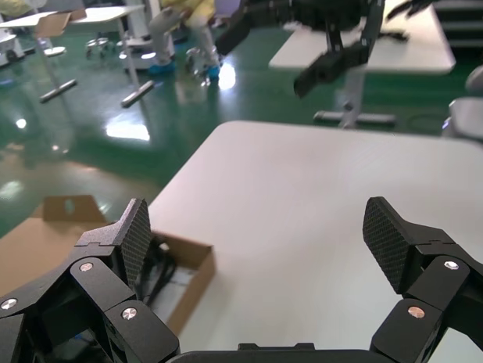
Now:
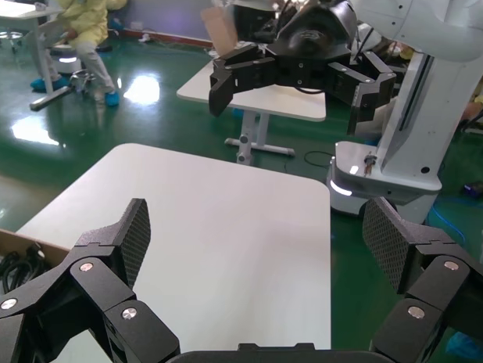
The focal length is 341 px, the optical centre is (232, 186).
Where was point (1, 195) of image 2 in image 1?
[105, 190]
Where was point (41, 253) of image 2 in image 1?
[164, 246]
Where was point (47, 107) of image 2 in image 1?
[137, 102]
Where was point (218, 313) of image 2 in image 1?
[382, 314]
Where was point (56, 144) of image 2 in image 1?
[147, 137]
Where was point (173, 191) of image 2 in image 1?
[290, 168]
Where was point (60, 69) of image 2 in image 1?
[143, 65]
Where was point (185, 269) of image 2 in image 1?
[326, 258]
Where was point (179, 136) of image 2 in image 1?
[265, 116]
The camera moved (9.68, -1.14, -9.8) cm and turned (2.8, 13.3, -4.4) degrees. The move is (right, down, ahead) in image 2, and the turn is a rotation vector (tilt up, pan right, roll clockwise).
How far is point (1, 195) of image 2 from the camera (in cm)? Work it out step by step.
Match in image 1: (105, 190)
Lens distortion: small
Without the rotation = (105, 190) rotated by (-2.8, -13.3, 4.4) degrees = (4, 194)
Disparity in x = 4 − 1 = 3 px, too small to triangulate
Depth by eye ≈ 190.2 cm
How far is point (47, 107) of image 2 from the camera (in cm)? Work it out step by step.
Match in image 1: (137, 102)
Lens distortion: small
Without the rotation = (137, 102) rotated by (-2.8, -13.3, 4.4) degrees = (53, 102)
Disparity in x = 53 − 47 = 6 px, too small to triangulate
Depth by eye ≈ 291.3 cm
